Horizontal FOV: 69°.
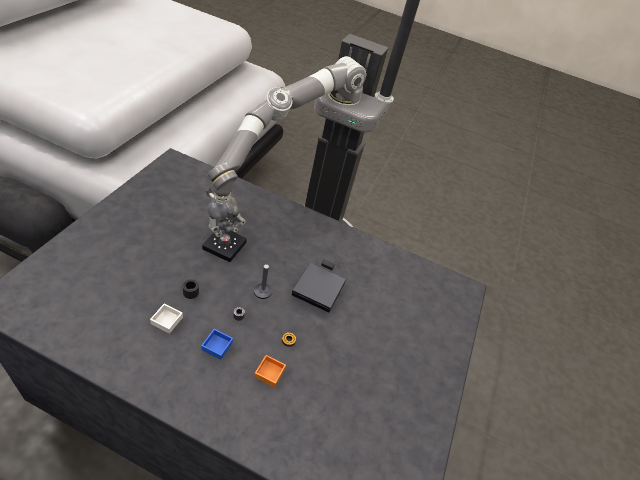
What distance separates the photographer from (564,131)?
4917 mm

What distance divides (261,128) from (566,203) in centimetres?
326.3

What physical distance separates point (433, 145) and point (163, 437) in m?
3.529

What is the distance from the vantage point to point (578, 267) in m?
3.448

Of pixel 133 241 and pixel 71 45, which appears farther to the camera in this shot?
pixel 71 45

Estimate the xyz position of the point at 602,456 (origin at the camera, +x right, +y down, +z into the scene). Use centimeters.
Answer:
(149.5, 114.5, 244.1)

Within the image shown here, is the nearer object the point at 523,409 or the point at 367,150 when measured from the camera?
the point at 523,409

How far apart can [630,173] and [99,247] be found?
484.6cm

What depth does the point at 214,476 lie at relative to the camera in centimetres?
152.3

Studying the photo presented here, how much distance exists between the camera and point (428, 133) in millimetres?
4400

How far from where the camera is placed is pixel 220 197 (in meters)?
1.680

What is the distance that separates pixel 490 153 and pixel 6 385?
4059mm

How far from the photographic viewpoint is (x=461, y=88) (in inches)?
204.69

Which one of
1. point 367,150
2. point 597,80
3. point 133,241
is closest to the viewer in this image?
point 133,241

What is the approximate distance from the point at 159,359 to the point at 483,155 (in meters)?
3.670

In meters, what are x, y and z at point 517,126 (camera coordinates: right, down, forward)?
(2.059, -1.183, 4.810)

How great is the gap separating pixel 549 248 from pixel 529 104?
239.8 cm

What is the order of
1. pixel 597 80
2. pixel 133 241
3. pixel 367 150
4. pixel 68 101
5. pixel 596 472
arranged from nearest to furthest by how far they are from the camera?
pixel 133 241
pixel 68 101
pixel 596 472
pixel 367 150
pixel 597 80

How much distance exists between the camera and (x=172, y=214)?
1.932 m

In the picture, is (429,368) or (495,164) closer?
(429,368)

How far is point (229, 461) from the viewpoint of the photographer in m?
1.330

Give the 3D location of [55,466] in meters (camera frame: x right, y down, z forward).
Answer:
(-1.131, 0.968, 1.972)

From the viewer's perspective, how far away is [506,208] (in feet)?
12.457
